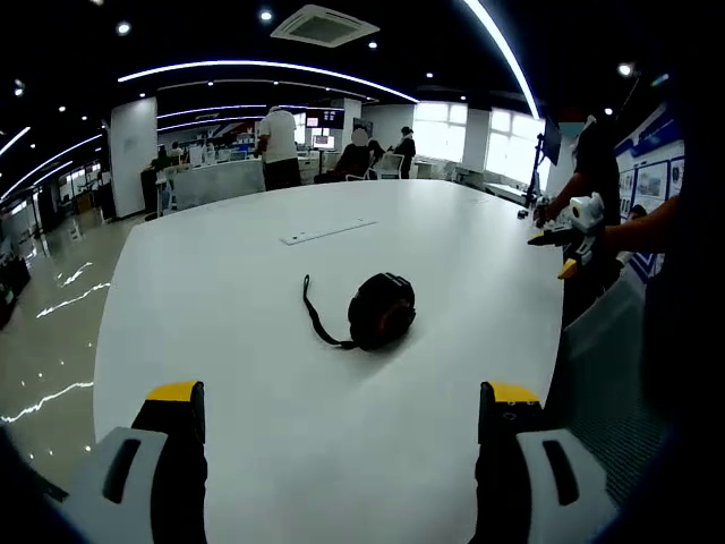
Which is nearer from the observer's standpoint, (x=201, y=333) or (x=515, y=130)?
(x=201, y=333)

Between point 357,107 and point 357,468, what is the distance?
800.4 centimetres

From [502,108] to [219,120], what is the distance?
7394 millimetres

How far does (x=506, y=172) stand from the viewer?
440.5 centimetres

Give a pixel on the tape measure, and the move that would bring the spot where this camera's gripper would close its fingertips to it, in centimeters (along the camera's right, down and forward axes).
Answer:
(382, 308), offset (2.8, -2.5, 15.2)

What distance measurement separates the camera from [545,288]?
48.2 centimetres

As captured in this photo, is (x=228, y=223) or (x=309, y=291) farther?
(x=228, y=223)

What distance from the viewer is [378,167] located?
3785mm

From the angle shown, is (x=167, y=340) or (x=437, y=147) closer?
(x=167, y=340)

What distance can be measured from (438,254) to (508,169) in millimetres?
5694

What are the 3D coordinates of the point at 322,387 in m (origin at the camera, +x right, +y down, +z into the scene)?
(-0.036, 0.123, 0.252)

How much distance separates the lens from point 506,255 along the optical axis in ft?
2.08

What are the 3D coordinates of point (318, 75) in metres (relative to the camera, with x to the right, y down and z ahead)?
(-0.840, -4.861, 4.105)

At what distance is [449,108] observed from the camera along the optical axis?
4753mm

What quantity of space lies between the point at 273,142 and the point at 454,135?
15.806ft

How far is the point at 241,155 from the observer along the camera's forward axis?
4505 millimetres

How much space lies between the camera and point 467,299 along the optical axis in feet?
1.38

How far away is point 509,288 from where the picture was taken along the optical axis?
1.530 ft
